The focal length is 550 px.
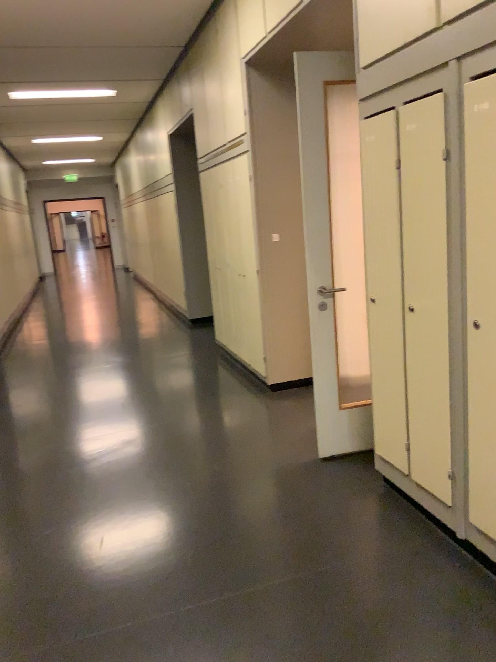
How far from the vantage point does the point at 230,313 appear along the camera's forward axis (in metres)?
4.84

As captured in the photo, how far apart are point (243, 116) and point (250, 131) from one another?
0.12 metres

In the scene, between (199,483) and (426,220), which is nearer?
(426,220)

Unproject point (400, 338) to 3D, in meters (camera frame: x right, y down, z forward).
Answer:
(0.67, 0.07, 2.38)

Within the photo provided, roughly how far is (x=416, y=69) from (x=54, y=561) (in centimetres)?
246

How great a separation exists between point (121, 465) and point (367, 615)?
177cm

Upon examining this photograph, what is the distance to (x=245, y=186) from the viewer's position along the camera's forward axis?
4.00 metres

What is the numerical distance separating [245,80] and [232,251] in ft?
4.20

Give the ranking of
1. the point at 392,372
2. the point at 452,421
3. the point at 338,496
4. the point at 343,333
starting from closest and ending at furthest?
the point at 452,421 < the point at 392,372 < the point at 338,496 < the point at 343,333

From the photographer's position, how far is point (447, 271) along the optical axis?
1984 millimetres

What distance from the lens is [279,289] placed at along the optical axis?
4.22m

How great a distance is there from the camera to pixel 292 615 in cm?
196

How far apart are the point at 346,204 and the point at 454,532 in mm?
1802

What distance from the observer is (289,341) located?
431cm

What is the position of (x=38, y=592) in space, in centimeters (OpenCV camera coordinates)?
(-83, 107, 219)

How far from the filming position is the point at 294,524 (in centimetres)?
251

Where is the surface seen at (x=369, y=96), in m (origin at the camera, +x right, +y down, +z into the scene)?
(0.52, -0.97, 2.33)

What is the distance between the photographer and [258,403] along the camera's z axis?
13.5 ft

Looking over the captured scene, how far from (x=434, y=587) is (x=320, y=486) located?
87 cm

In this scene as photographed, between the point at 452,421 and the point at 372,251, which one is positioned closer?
the point at 452,421

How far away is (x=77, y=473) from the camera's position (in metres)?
3.19

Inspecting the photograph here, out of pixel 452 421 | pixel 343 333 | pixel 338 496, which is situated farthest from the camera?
pixel 343 333

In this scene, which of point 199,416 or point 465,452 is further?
point 199,416
